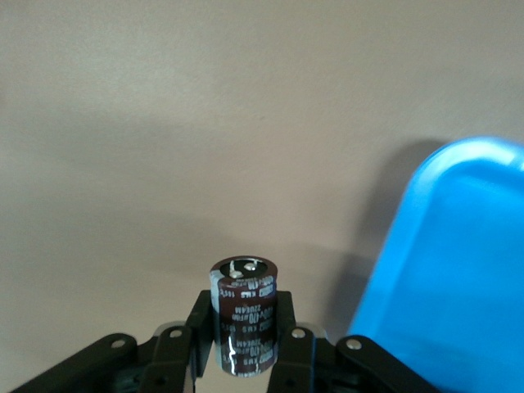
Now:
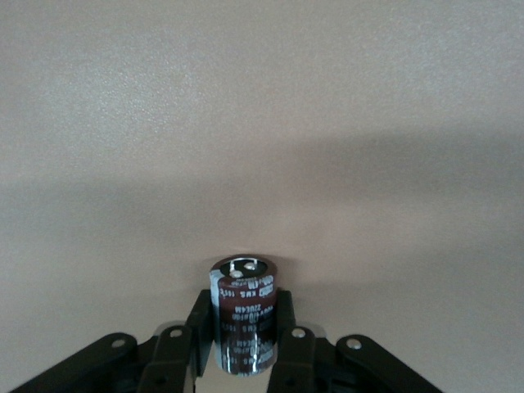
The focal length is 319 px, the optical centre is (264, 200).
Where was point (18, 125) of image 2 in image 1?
[7, 228]
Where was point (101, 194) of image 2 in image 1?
[38, 280]
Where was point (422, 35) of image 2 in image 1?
hidden
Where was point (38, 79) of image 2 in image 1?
[26, 212]
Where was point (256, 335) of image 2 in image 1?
moved
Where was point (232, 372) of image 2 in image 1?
moved
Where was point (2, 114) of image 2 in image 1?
[0, 219]
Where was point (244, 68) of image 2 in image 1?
[131, 254]
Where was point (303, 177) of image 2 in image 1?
[145, 317]
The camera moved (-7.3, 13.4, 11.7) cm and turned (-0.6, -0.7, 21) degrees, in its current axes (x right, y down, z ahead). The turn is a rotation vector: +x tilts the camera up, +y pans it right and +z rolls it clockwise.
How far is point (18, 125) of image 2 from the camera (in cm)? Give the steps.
Same point in image 1: (7, 228)
Lens distortion: small
Corrected for the turn = (7, 228) rotated by (0.6, 0.7, -21) degrees = (40, 313)
Shift in y = 313 - 125 = 188 px
Pixels from centre = 313 - 200 = 113 px
Depth = (focal length * move down - pixels from centre * move ahead) / shift = (319 * 13.4 - 113 * 11.7) / 188 = (4274.6 - 1322.1) / 188 = 2952.5 / 188 = 15.7 cm
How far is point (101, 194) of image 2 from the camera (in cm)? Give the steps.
Same point in image 1: (38, 280)
Lens distortion: small
Corrected for the turn = (38, 280) rotated by (0.6, 0.7, -21) degrees = (87, 350)
Shift in y = 350 - 194 = 156 px
Pixels from centre = 350 - 200 = 150 px
Depth = (focal length * move down - pixels from centre * move ahead) / shift = (319 * 13.4 - 150 * 11.7) / 156 = (4274.6 - 1755) / 156 = 2519.6 / 156 = 16.2 cm
